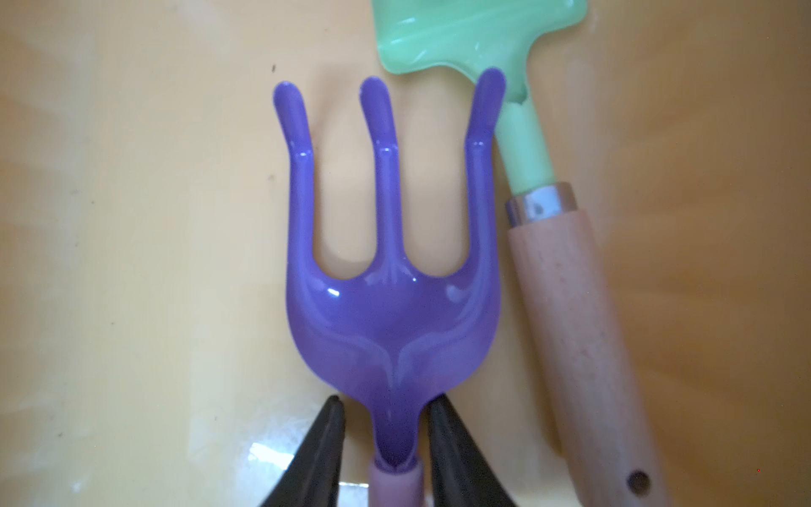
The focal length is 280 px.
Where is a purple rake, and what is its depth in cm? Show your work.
Pixel: (390, 317)
Opposite edges: (286, 297), (499, 284)
Size in the image = √((499 - 286)² + (297 - 284)²) = 213 px
Physical size ≈ 7.2 cm
Distance from the camera = focal length × physical size / size in the image = 280 × 7.2 / 213 = 9.5 cm
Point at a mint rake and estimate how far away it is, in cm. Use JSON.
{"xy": [570, 329], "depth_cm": 7.8}
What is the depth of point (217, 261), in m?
0.105
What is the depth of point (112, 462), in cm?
10.3
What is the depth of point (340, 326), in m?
0.093
